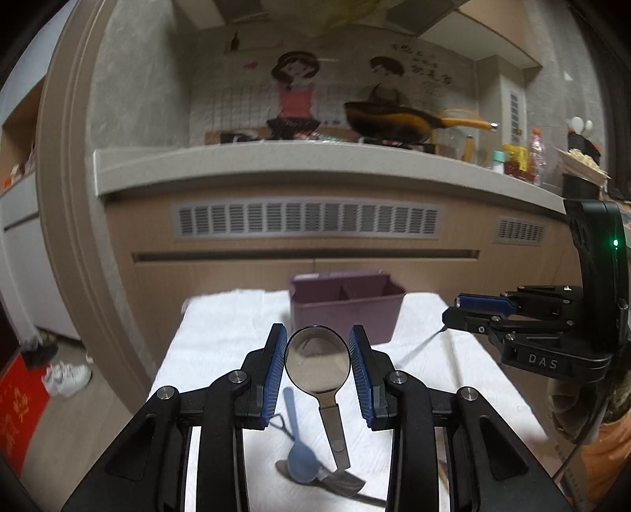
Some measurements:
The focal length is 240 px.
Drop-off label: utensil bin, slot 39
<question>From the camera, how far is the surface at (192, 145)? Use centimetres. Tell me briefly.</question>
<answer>The depth of the surface at (192, 145) is 85.0 cm.</answer>
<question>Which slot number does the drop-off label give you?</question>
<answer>Slot 39</answer>
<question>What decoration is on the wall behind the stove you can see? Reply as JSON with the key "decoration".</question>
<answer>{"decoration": "cartoon people"}</answer>
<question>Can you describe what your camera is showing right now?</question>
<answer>In a kitchen, my gripper is holding a spoon above a white-covered surface with a purple bin and more utensils on it, while another gripper labelled DAS is on the right.</answer>
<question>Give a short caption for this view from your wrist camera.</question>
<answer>Sorting utensils in a kitchen</answer>
